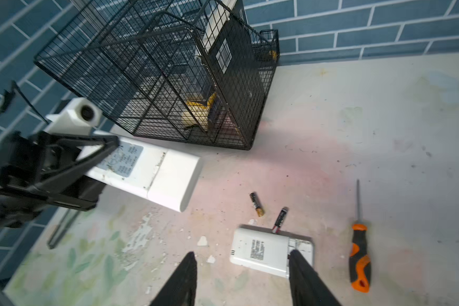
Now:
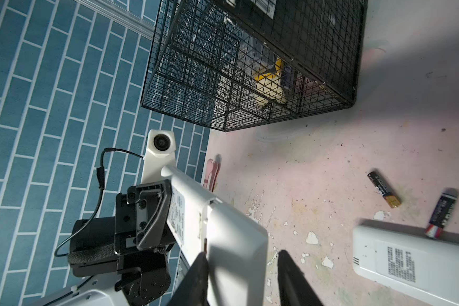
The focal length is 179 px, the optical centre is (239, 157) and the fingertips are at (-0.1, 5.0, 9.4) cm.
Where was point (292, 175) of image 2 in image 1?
[196, 189]
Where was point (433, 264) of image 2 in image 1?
[272, 247]
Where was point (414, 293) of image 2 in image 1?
[261, 268]
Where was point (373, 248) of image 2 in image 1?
[244, 241]
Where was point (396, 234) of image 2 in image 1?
[258, 231]
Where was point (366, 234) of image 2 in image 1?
[242, 232]
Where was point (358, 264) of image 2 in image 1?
[233, 254]
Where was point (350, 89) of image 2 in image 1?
[250, 138]
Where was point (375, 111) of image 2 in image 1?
[261, 157]
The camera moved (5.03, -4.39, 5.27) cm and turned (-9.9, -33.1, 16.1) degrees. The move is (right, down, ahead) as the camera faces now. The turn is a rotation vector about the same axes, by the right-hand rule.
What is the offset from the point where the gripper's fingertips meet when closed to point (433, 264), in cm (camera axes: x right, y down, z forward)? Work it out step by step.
In image 1: (272, 247)
Lens distortion: small
Corrected for the turn = (272, 247) rotated by (9.9, 33.1, -16.1) degrees = (430, 204)
Shift in y = 204 - 264 = -60 px
Pixels from centre = 204 - 157 = 47 px
Depth = (focal length * move down - pixels from centre * move ahead) / shift = (179 * (-4.39) - 47 * 5.27) / (-60) = (-785.81 - 247.69) / (-60) = -1033.5 / (-60) = 17.2 cm
Right of the camera ≈ 18.8 cm
Down from the camera ≈ 9.6 cm
From the fingertips = (right, down, depth) - fingertips = (18.8, 9.6, 17.2) - (-0.1, 5.0, 9.4) = (18.9, 4.6, 7.8) cm
Between the fingers? no
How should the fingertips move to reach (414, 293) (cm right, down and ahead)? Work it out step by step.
In image 1: (261, 268)
Lens distortion: small
Corrected for the turn = (261, 268) rotated by (9.9, 33.1, -16.1) degrees = (417, 229)
Shift in y = 229 - 293 = -64 px
Pixels from centre = 229 - 157 = 72 px
Depth = (focal length * move down - pixels from centre * move ahead) / shift = (179 * (-4.39) - 72 * 5.27) / (-64) = (-785.81 - 379.44) / (-64) = -1165.25 / (-64) = 18.2 cm
Right of the camera ≈ 17.9 cm
Down from the camera ≈ 13.0 cm
From the fingertips = (right, down, depth) - fingertips = (17.9, 13.0, 18.2) - (-0.1, 5.0, 9.4) = (18.0, 8.0, 8.8) cm
Between the fingers? no
